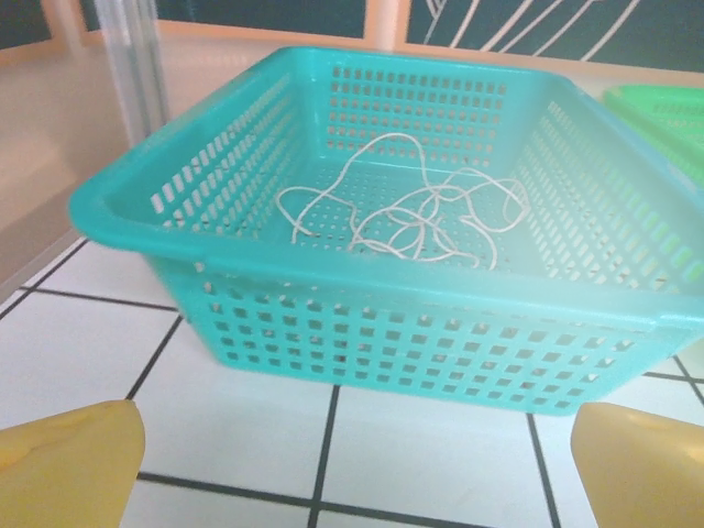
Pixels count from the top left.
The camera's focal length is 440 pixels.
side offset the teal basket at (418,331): Right by 1.0 inches.
